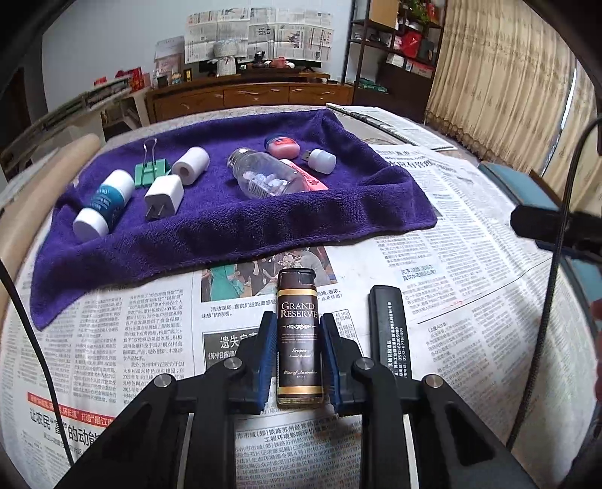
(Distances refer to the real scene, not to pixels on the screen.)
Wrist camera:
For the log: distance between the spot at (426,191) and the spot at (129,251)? 11.8 in
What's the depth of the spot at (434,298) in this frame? 5.7 in
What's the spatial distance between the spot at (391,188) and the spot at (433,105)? 112.4 in
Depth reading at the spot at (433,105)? 73.3 in
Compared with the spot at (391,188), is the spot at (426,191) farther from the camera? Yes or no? Yes
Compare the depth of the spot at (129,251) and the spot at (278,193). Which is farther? The spot at (278,193)
